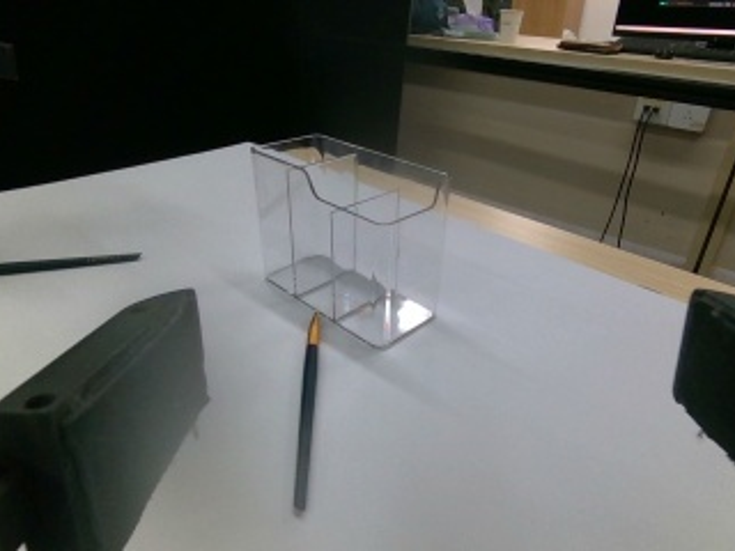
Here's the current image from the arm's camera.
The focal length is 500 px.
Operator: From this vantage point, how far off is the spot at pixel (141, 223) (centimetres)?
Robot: 46.2
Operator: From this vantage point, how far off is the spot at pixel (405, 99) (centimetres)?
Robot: 174.5
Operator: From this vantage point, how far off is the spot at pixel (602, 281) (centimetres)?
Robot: 38.3
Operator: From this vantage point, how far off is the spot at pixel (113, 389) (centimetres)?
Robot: 6.2
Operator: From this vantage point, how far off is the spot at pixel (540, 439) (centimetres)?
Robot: 24.6
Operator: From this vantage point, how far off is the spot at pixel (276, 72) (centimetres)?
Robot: 108.2
